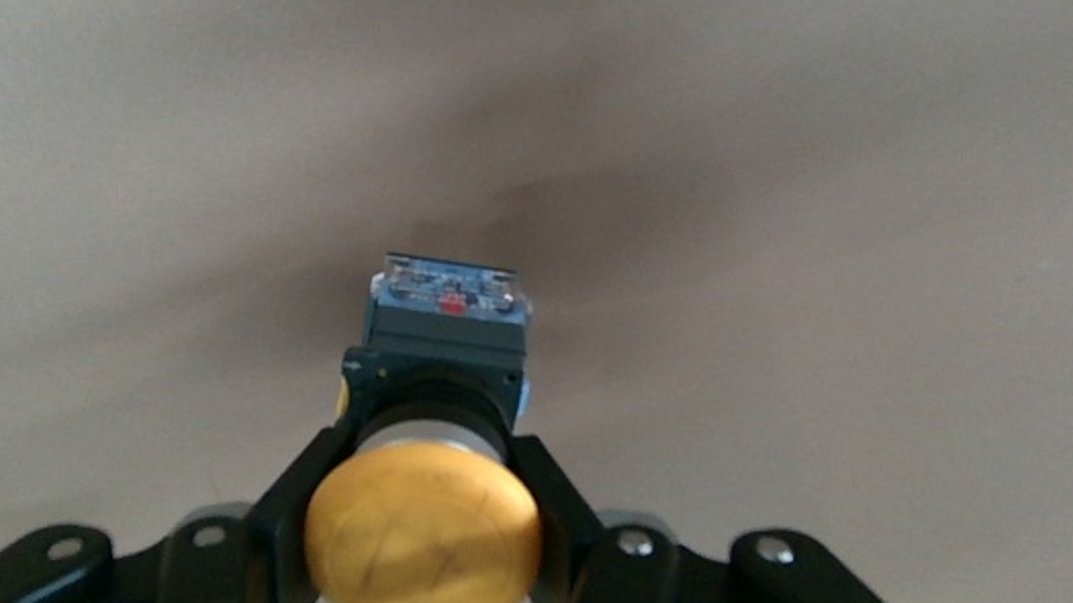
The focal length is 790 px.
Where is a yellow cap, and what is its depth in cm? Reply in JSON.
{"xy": [422, 530], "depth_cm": 11.9}
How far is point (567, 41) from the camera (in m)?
0.200
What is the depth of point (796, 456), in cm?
24.4
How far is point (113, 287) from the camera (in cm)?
21.8
